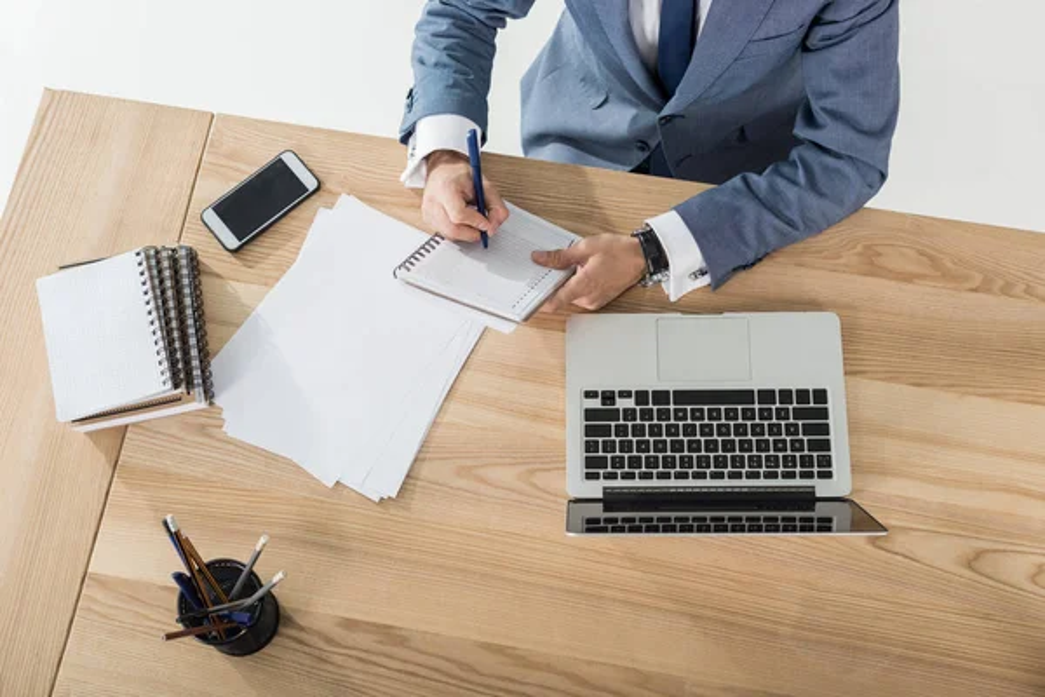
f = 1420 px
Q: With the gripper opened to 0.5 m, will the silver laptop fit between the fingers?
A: yes
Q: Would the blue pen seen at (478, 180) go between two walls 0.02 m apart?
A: yes
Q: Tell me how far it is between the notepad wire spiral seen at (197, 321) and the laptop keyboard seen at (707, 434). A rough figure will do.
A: The vector from the notepad wire spiral seen at (197, 321) to the laptop keyboard seen at (707, 434) has a length of 0.6 m.
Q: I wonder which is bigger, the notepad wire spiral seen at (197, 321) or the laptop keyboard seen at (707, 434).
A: Setting the notepad wire spiral seen at (197, 321) against the laptop keyboard seen at (707, 434), the bigger one is the laptop keyboard.
